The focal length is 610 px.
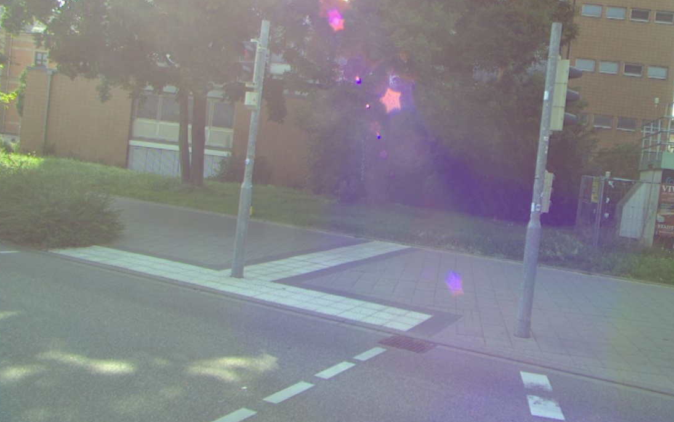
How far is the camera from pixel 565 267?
12160 mm

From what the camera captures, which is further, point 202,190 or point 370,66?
point 202,190

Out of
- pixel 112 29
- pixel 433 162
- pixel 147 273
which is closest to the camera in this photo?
pixel 147 273

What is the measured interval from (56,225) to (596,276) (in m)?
9.59

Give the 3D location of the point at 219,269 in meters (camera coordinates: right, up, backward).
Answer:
(-1.73, -0.83, -9.30)

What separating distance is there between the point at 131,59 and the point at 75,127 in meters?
16.6

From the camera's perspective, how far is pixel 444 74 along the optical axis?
16031 millimetres

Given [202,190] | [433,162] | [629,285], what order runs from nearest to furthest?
[629,285]
[202,190]
[433,162]

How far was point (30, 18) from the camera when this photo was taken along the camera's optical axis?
2020 cm

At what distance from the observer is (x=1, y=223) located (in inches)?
387

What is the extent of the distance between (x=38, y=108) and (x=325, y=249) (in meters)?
28.2

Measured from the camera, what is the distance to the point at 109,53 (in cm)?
1962

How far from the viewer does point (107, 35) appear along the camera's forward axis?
21.0 m

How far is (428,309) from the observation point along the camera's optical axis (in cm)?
781

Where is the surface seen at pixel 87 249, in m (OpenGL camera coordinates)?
(-3.89, -0.58, -10.02)

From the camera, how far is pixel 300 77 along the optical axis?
1570 cm

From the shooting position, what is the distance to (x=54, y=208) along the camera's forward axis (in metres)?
10.1

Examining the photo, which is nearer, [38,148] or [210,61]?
[210,61]

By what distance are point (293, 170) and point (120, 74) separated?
12712 mm

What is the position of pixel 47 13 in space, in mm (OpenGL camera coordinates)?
(-9294, 6155, -20585)

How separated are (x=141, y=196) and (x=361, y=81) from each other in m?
7.61

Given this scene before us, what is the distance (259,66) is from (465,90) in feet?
28.8

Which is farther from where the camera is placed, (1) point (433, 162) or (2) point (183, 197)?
(1) point (433, 162)
